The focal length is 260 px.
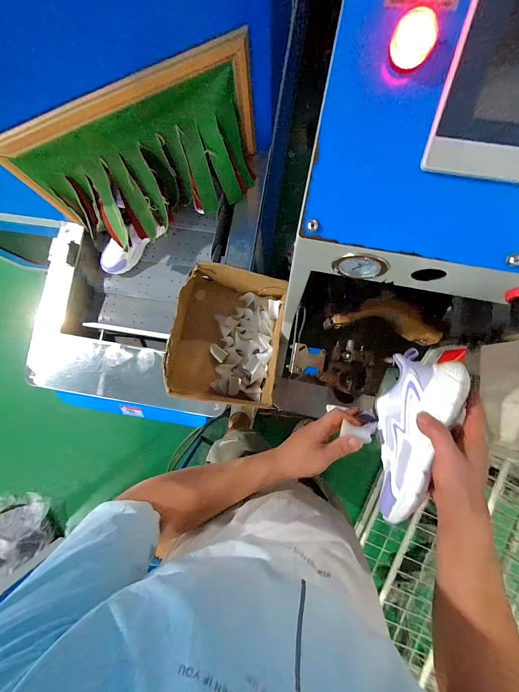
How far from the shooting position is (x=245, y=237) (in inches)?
29.75

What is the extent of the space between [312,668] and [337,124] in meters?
0.45

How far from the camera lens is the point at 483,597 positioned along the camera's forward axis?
29.2 cm

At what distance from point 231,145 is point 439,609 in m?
0.96

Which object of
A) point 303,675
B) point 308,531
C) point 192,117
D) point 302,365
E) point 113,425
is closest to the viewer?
point 303,675

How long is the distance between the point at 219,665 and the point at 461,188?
0.40 meters

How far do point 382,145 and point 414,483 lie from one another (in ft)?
1.26

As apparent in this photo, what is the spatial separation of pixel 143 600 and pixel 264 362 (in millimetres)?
514

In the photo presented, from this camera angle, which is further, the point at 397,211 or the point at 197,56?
the point at 197,56

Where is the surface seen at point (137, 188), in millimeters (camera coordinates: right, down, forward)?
(-311, -399, 656)

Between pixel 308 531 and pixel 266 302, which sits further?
pixel 266 302

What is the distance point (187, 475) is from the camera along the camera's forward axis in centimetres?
38.8

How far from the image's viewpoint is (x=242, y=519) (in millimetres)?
366

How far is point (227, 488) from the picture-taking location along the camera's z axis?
38.3cm

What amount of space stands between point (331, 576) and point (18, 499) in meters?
1.76

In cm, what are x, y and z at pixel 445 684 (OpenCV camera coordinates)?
(21.2, 38.6, 29.5)

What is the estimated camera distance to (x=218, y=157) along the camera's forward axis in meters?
0.68

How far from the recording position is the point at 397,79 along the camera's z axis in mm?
202

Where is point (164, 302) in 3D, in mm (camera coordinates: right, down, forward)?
(-289, -132, 781)

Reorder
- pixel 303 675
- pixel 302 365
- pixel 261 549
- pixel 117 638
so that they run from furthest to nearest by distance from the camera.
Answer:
pixel 302 365
pixel 261 549
pixel 303 675
pixel 117 638

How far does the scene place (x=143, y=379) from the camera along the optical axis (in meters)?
0.71

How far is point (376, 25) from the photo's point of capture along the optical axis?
0.624ft

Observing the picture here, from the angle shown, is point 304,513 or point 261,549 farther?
point 304,513
